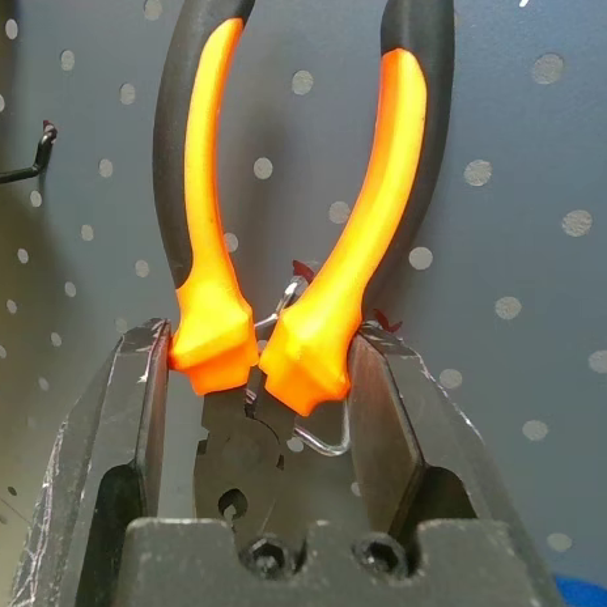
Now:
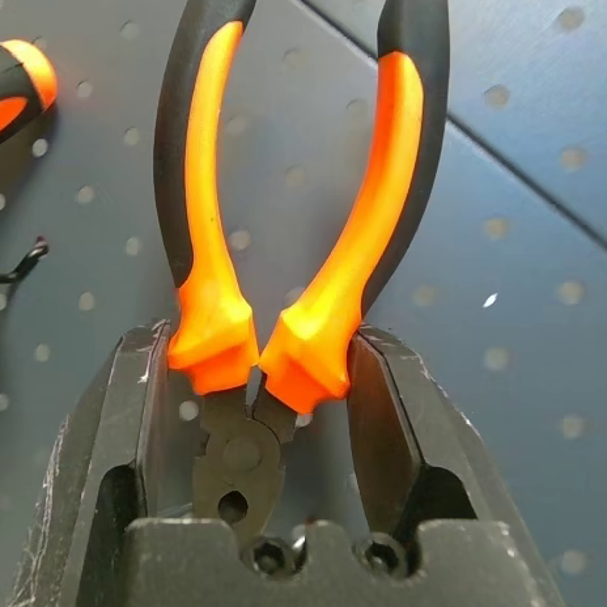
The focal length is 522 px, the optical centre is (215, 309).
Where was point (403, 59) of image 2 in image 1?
moved
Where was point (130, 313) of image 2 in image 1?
[147, 164]
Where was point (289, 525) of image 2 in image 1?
hidden
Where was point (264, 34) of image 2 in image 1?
out of view
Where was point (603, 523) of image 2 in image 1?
out of view
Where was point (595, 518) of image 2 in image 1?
out of view
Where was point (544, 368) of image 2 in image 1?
out of view
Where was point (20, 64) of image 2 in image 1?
out of view
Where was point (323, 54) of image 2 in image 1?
out of view
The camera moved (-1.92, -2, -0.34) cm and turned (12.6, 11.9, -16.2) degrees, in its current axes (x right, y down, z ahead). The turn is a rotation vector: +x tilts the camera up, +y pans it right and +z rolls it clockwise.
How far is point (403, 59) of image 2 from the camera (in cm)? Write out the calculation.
In image 1: it moved, so can't triangulate
Depth by eye: about 10.0 cm
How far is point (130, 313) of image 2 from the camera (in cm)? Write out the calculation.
In image 1: (147, 164)
Lens distortion: small
With the camera's turn undone = (147, 164) rotated by (-12.6, -11.9, 16.2) degrees = (66, 249)
Parallax in x = 66 - 130 = -64 px
Pixels from centre = 66 - 215 = -149 px
Depth = (focal length * move right - pixels from centre * move ahead) / parallax = (522 * (-1.92) - (-149) * (-0.34)) / (-64) = (-1002.24 - 50.66) / (-64) = -1052.9 / (-64) = 16.5 cm
